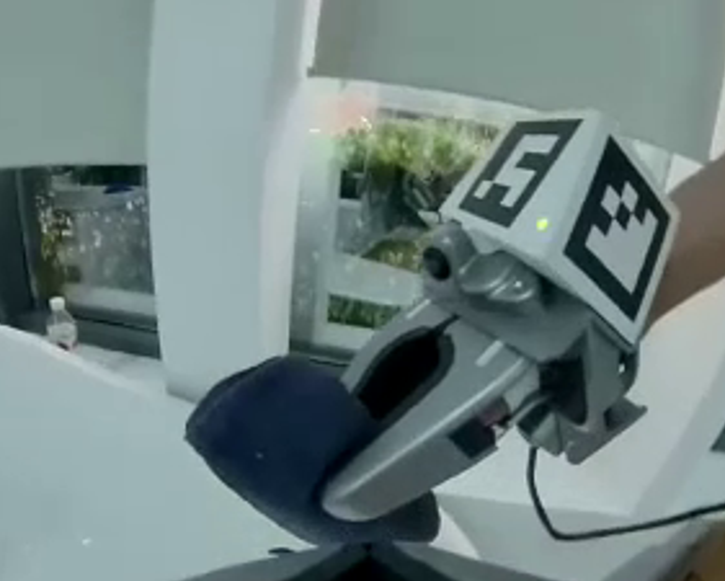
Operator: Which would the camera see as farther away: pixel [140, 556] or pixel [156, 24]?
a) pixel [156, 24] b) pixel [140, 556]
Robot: b
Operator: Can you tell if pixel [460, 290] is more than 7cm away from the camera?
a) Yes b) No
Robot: a
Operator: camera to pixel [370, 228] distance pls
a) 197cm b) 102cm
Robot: b
